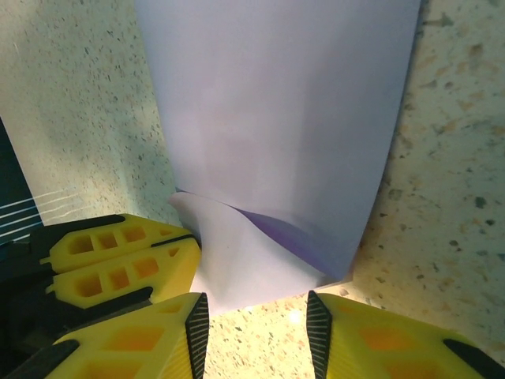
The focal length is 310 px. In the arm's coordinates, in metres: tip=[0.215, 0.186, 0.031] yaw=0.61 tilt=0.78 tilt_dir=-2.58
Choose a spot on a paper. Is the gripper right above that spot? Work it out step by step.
Paper: pixel (279, 92)
Going straight down, the gripper lands at: (306, 270)
Error right in the image ≈ -0.013 m
Error up in the image ≈ 0.059 m
Image right, in the arm's axes = (cos(yaw), sin(yaw)) = (cos(0.61), sin(0.61)) = (0.820, 0.573)
Image up, in the arm's axes = (-sin(yaw), cos(yaw)) = (-0.573, 0.820)
Move = error right · image right + error up · image up = -0.013 · (0.820, 0.573) + 0.059 · (-0.573, 0.820) = (-0.044, 0.041) m
Goal = tip + move = (0.215, 0.186) + (-0.044, 0.041) = (0.171, 0.227) m
Distance to move = √((-0.044)² + 0.041²) = 0.060 m
Lined up (within 0.02 m)? 0.060 ≥ 0.02, so no
